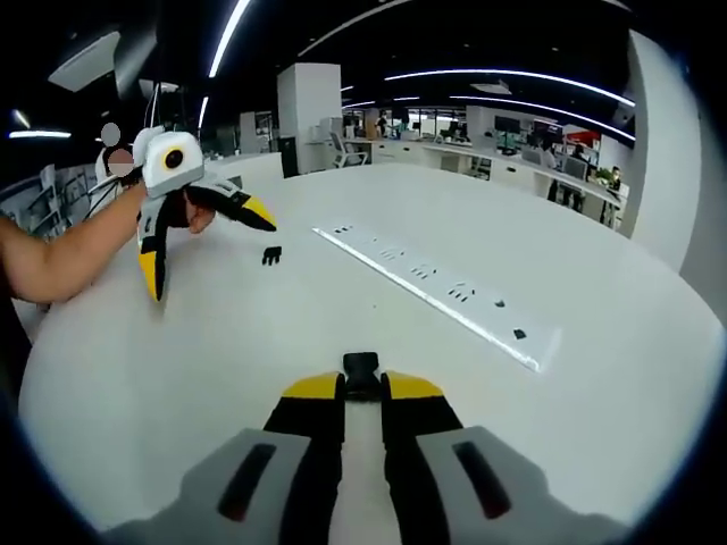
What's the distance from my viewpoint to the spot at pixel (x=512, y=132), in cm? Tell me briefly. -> Relative to the camera, the spot at pixel (x=512, y=132) sits at a depth of 357.3 cm.
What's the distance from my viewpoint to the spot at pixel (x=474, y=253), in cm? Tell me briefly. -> Relative to the camera, the spot at pixel (x=474, y=253) sits at a depth of 24.5 cm.
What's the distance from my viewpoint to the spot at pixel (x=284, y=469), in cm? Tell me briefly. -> Relative to the camera, the spot at pixel (x=284, y=469) sits at a depth of 4.7 cm.
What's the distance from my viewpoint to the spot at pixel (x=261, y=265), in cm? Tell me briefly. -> Relative to the camera, the spot at pixel (x=261, y=265) sits at a depth of 23.7 cm.
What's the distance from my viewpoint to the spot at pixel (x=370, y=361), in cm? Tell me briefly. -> Relative to the camera, the spot at pixel (x=370, y=361) sits at a depth of 13.1 cm.
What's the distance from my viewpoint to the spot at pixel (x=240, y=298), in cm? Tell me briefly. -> Relative to the camera, the spot at pixel (x=240, y=298) sits at a depth of 19.2 cm.
